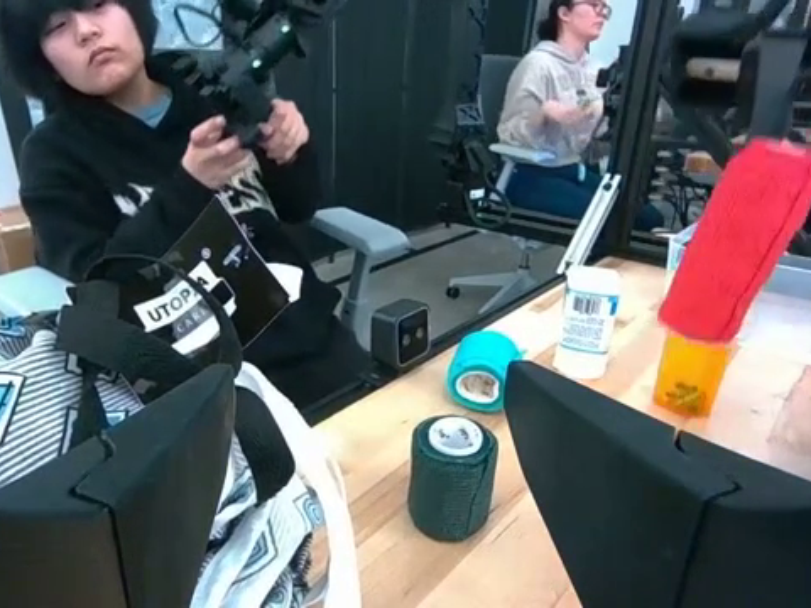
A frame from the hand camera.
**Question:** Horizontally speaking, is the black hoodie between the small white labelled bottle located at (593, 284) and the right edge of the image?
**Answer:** no

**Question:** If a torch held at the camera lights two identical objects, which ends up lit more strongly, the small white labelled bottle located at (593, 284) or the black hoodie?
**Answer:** the small white labelled bottle

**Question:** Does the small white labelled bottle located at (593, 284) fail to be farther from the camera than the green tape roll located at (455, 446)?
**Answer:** no

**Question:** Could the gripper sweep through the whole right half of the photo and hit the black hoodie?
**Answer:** no

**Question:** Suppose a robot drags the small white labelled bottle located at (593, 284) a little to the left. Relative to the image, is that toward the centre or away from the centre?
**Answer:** toward the centre

